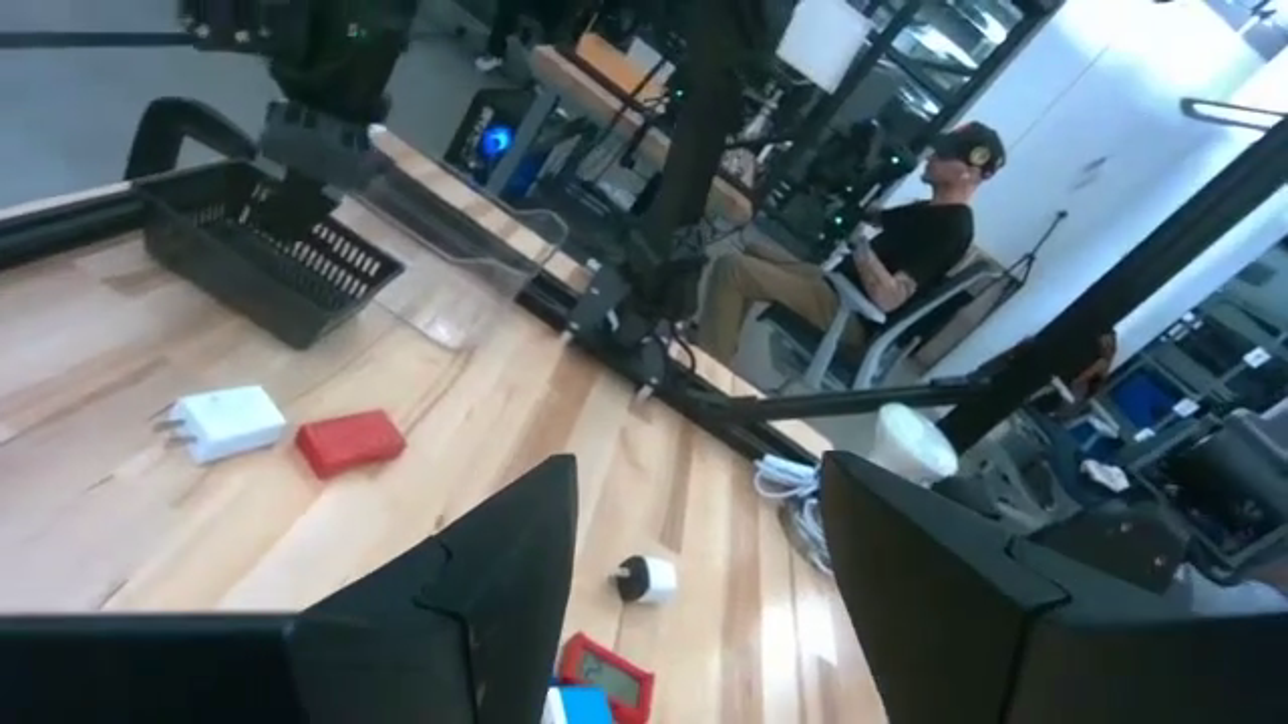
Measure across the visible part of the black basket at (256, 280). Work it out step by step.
Actual size: about 15.5 cm
Edge pixels: (164, 187), (356, 309)
Size in the image = sqrt((356 - 164)^2 + (309 - 187)^2) = 227 px
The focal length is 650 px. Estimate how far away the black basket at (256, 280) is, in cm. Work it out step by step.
Depth = focal length * actual size / size in the image = 650 * 15.5 / 227 = 44.4 cm
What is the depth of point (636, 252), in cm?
67.7
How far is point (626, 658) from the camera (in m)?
0.45
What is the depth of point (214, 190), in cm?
50.6
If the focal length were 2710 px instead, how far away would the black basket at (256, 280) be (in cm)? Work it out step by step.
Depth = focal length * actual size / size in the image = 2710 * 15.5 / 227 = 185.0 cm
